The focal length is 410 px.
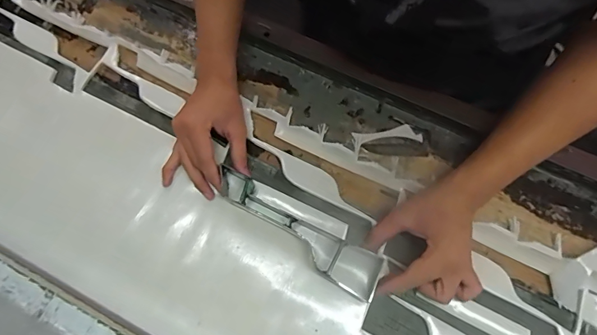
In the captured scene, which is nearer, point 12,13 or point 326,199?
point 326,199

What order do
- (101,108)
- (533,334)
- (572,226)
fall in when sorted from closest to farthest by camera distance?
(533,334) < (572,226) < (101,108)

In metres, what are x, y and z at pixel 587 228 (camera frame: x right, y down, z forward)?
(0.339, 0.072, 0.479)

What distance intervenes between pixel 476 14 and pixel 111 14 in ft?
1.677

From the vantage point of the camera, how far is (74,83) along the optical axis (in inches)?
21.75

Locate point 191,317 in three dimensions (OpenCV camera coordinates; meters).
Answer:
(-0.118, 0.165, 0.450)

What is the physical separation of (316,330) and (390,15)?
331 mm

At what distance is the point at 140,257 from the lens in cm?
47.5

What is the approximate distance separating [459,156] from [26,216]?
56.7 centimetres

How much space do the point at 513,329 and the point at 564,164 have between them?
20.0cm

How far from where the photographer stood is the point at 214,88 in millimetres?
485

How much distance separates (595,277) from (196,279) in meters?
0.428

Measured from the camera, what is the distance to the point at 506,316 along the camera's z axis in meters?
0.441

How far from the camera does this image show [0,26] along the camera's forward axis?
0.605 metres

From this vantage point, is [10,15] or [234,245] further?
[10,15]

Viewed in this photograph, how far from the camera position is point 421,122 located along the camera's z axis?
51.9 cm

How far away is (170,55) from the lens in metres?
0.570

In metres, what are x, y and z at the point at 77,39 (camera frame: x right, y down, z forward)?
(-0.320, -0.186, 0.592)

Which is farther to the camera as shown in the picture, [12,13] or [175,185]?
[12,13]

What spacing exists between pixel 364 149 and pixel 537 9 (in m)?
0.253

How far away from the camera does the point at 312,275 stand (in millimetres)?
460

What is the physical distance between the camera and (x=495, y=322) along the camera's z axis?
0.439m

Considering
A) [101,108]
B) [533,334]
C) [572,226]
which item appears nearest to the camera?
[533,334]
